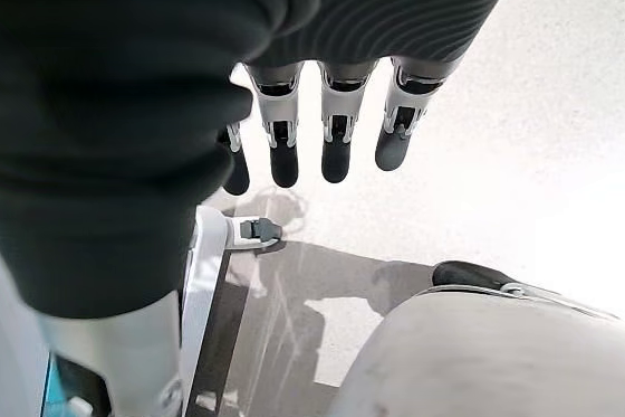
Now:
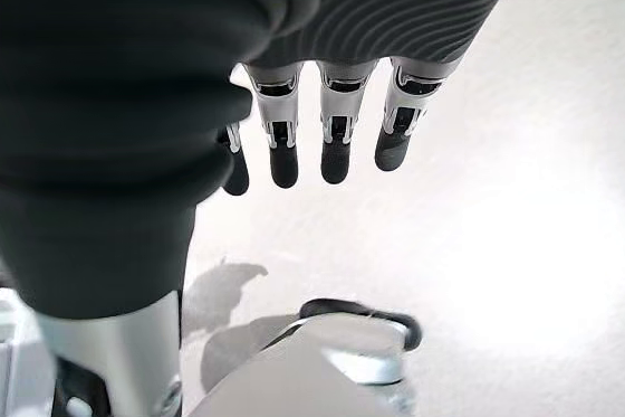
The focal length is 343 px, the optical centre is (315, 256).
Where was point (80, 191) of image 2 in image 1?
on the gripper
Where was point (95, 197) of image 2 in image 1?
on the gripper
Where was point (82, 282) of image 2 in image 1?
on the gripper
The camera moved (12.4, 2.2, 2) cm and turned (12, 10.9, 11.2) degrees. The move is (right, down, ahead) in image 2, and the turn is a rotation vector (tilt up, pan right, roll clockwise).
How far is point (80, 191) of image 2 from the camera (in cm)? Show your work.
Match in image 1: it moves with the camera, so can't triangulate
Depth by eye ~ 4.7 cm
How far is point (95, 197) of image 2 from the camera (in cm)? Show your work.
Match in image 1: it moves with the camera, so can't triangulate
Depth by eye ~ 4.7 cm
